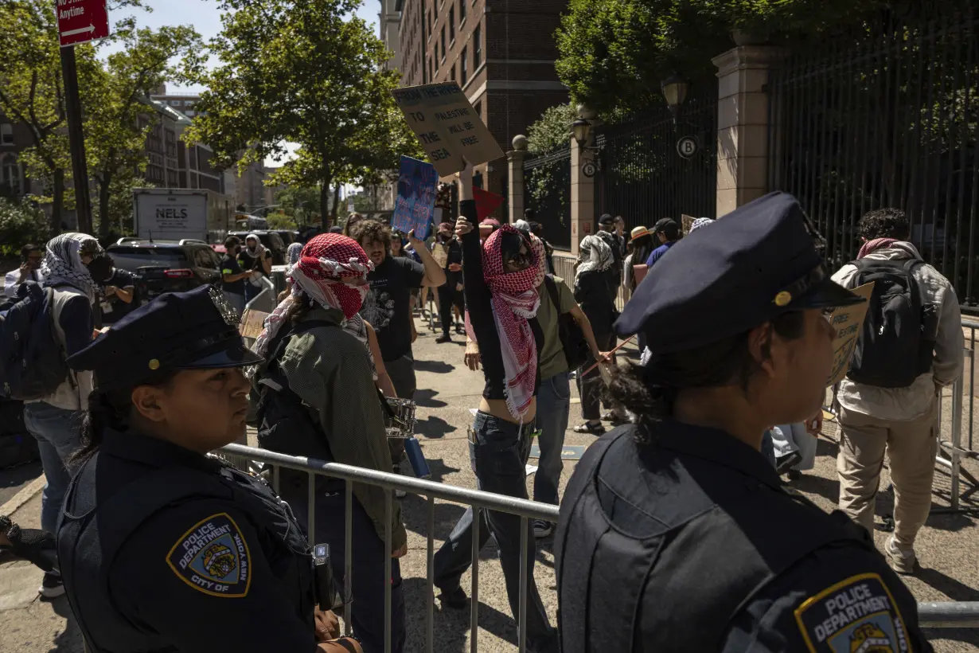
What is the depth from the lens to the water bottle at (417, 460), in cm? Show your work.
Edge pixels: (409, 437), (425, 478)
Physical size across the view: about 26.7 cm
Size in the image = sqrt((425 - 409)^2 + (478 - 437)^2) = 44 px
Focal length: about 790 px
Distance from the camera = focal length * physical size / size in the image = 790 * 26.7 / 44 = 479.4 cm
